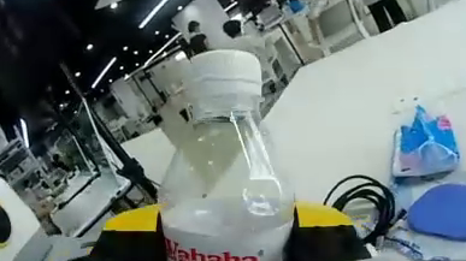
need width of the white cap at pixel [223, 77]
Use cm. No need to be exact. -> 3 centimetres.
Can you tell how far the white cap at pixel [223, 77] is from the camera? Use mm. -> 97 millimetres.
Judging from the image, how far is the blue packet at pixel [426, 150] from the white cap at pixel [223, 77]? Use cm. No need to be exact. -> 31 centimetres.
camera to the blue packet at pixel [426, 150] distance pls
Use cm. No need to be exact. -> 25 centimetres.
